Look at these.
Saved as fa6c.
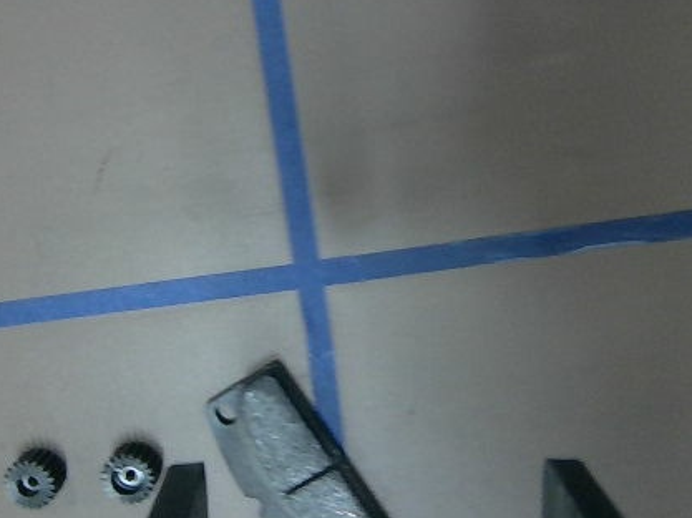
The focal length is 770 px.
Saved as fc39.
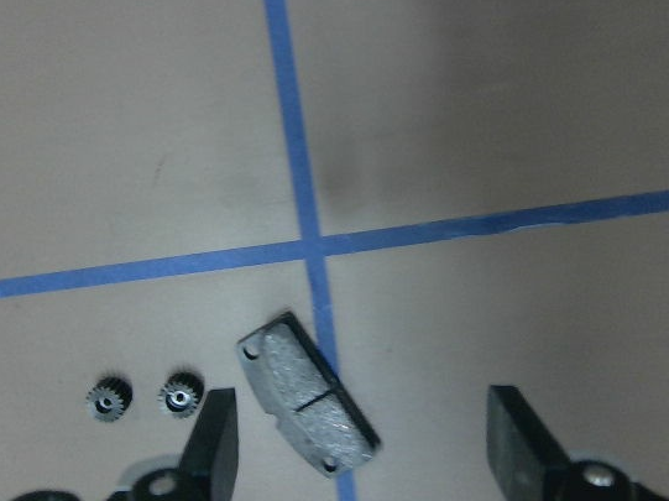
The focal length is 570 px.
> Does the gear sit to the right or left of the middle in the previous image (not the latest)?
left
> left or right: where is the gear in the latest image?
left
